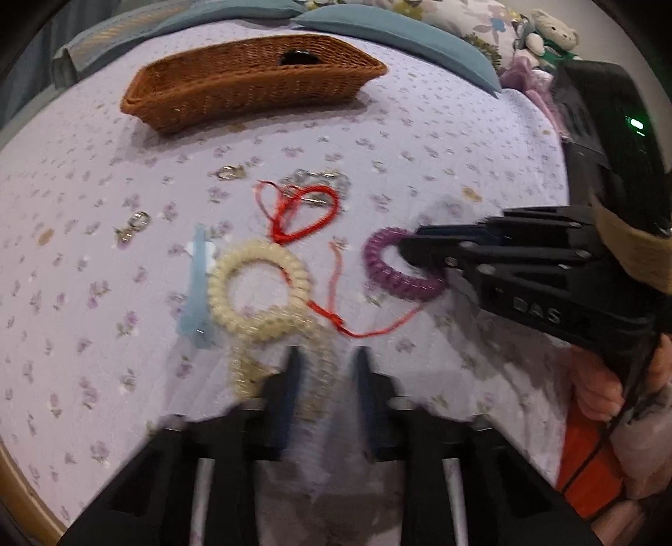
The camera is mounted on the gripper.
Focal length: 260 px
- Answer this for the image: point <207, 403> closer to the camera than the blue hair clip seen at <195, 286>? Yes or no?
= yes
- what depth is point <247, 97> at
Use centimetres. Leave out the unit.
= 20
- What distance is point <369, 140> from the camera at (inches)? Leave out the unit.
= 9
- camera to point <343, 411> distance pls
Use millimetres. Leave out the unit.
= 112
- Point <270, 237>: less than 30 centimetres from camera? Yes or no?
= yes
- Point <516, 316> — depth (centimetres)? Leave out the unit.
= 8
